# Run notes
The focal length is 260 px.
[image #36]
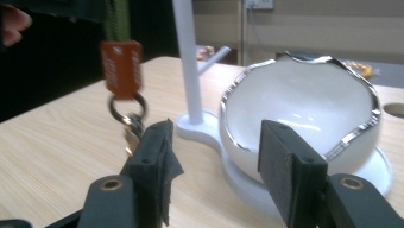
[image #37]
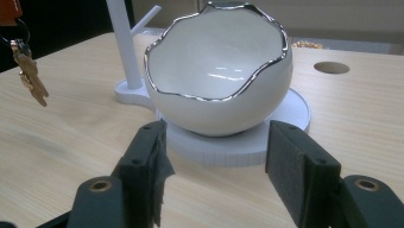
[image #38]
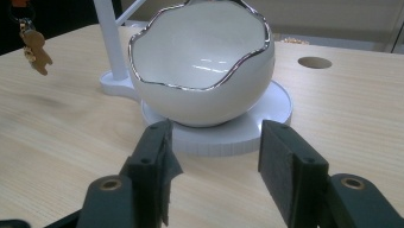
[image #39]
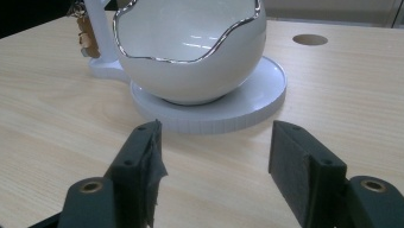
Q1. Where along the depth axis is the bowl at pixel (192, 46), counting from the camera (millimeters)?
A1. about 276 mm

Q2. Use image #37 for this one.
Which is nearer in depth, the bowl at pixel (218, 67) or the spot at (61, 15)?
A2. the bowl at pixel (218, 67)

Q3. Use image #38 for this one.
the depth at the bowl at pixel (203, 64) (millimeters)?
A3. about 287 mm

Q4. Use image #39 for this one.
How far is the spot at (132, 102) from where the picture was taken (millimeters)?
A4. about 275 mm

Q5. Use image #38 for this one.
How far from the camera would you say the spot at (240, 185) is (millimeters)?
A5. about 204 mm

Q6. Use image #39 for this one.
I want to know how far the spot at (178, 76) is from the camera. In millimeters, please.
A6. about 191 mm

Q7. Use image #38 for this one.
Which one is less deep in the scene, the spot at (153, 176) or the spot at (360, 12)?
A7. the spot at (153, 176)

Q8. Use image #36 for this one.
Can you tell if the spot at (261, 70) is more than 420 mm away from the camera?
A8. no

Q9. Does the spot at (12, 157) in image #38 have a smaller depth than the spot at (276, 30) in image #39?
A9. yes

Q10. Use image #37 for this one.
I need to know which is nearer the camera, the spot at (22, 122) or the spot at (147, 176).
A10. the spot at (147, 176)

